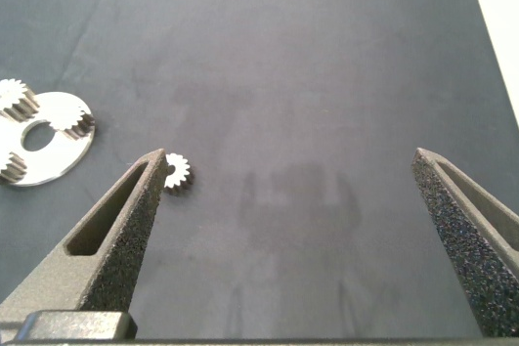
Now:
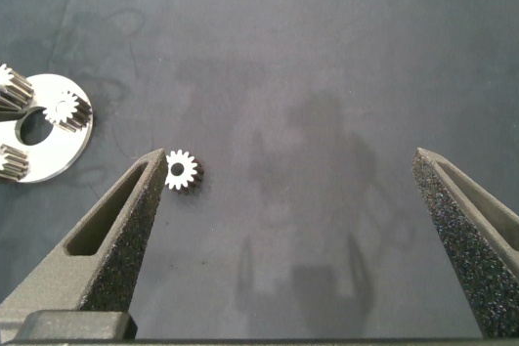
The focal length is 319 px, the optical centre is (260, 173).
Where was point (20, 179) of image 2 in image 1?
[17, 181]
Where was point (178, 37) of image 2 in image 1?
[176, 66]
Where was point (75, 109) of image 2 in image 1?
[81, 118]
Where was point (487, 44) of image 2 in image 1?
[437, 76]
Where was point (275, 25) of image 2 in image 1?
[261, 58]
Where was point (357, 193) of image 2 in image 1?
[333, 194]
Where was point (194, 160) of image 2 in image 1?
[187, 162]
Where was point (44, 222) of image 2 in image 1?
[37, 222]
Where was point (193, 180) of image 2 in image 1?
[185, 180]
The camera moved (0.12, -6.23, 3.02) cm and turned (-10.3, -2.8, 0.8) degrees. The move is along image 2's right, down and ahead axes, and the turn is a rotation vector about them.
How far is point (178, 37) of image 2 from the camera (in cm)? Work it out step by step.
Match in image 1: (176, 66)
Lens distortion: small
Corrected for the turn = (176, 66) rotated by (10.3, 2.8, -0.8) degrees = (184, 0)
Shift in y = 0 − 37 = -37 px
Pixels from centre = 0 − 173 = -173 px
Depth = (focal length × move down − pixels from centre × move ahead) ÷ shift = (319 × (-6.23) − (-173) × 3.02) ÷ (-37) = (-1987.37 − (-522.46)) ÷ (-37) = -1464.91 ÷ (-37) = 39.6 cm
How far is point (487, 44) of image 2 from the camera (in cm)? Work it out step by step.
Match in image 1: (437, 76)
Lens distortion: small
Corrected for the turn = (437, 76) rotated by (10.3, 2.8, -0.8) degrees = (471, 2)
Shift in y = 2 − 44 = -42 px
Pixels from centre = 2 − 173 = -171 px
Depth = (focal length × move down − pixels from centre × move ahead) ÷ shift = (319 × (-6.23) − (-171) × 3.02) ÷ (-42) = (-1987.37 − (-516.42)) ÷ (-42) = -1470.95 ÷ (-42) = 35.0 cm
